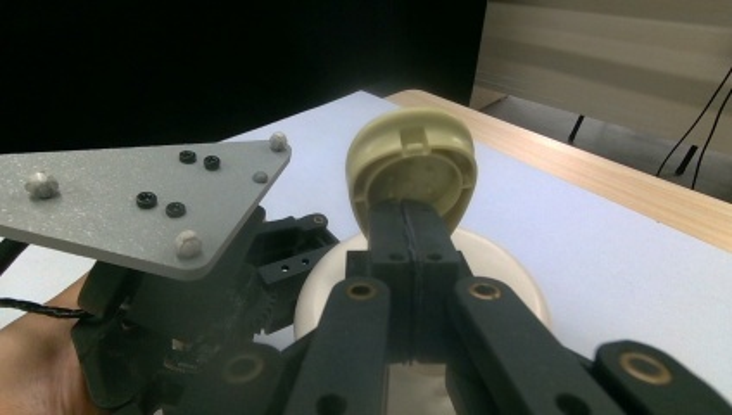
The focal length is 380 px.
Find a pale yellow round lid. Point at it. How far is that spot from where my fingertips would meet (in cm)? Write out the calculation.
Where the fingertips would meet: pixel (394, 236), depth ≈ 11.2 cm
Pale yellow round lid: pixel (413, 163), depth ≈ 9.8 cm
Ahead = object depth - fingertip depth = 9.8 - 11.2 = -1.4 cm
Right of the fingertips ≈ 0.4 cm
Down from the fingertips ≈ -2.0 cm
Total distance = sqrt(ahead^2 + right^2 + down^2) = sqrt((-1.4)^2 + 0.4^2 + (-2.0)^2) = 2.5 cm
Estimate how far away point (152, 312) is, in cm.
10.0
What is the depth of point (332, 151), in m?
0.42
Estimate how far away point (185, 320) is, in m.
0.10
